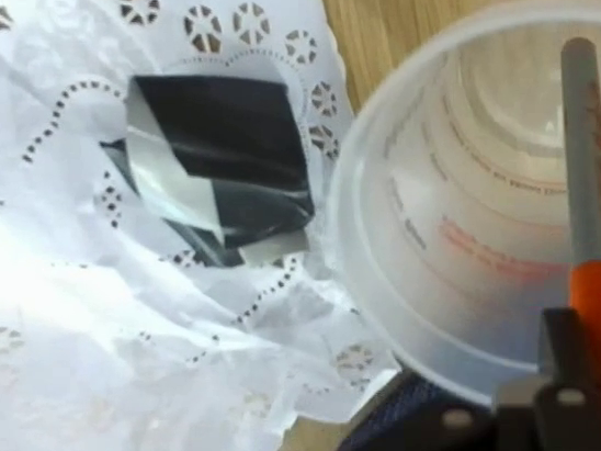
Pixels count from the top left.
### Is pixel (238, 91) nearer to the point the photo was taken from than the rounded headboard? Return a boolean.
Can't see any rounded headboard

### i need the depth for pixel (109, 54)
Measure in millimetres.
280 millimeters

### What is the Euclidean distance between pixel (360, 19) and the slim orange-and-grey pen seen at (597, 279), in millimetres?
124 millimeters

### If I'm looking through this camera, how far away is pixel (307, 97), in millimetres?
266 millimeters

